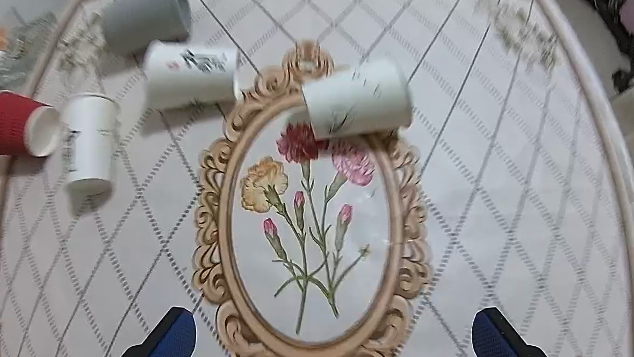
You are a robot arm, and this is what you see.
### If the white paper cup near (367, 98) tows the plain white cup near (89, 115) behind it, which way is the pair heading in the image, right or left?
right

### To push the grey cup near (155, 11) away from the white paper cup near (367, 98), which side of the grey cup near (155, 11) does my hand go on, right or left, from the camera's view?
right

### Would the plain white cup near (89, 115) be cut away before the middle if you cropped the photo bit by bit from its right side?
no

### Which is nearer to bumping into the top border of the picture: the white paper cup near (367, 98) or the grey cup near (155, 11)?
the grey cup

